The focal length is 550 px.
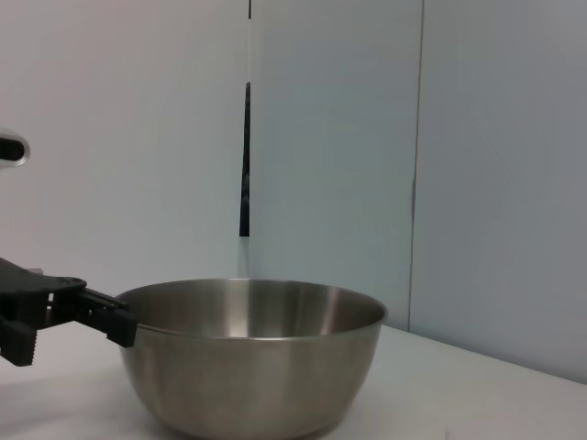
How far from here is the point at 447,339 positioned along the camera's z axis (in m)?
0.703

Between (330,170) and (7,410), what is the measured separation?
545 mm

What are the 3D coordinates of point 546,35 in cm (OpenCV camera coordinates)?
(25.7, -19.4, 58.5)

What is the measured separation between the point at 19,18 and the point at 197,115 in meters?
0.292

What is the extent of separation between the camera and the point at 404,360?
2.037ft

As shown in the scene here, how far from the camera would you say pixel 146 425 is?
16.71 inches

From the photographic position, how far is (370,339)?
1.300 ft

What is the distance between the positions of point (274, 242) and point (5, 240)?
413mm

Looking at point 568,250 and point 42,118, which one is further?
point 42,118

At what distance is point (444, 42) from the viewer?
68.2cm

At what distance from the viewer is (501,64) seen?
24.64 inches

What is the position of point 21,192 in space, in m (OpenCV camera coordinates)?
(-0.387, -0.041, 0.782)

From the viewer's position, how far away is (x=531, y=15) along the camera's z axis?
59.5 cm

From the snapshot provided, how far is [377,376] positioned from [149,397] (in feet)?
0.836

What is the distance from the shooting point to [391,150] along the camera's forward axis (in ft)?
2.480

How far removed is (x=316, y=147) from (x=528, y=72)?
0.350 m

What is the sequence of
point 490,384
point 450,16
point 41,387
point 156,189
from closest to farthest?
point 41,387
point 490,384
point 450,16
point 156,189

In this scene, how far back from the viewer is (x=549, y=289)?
597 millimetres

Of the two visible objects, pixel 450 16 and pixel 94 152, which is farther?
pixel 94 152

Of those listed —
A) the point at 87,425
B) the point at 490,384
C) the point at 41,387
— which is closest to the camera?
the point at 87,425

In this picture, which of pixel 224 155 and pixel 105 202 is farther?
pixel 224 155

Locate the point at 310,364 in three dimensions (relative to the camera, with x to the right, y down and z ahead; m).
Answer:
(0.007, 0.094, 0.363)

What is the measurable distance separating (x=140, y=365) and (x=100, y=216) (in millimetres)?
525
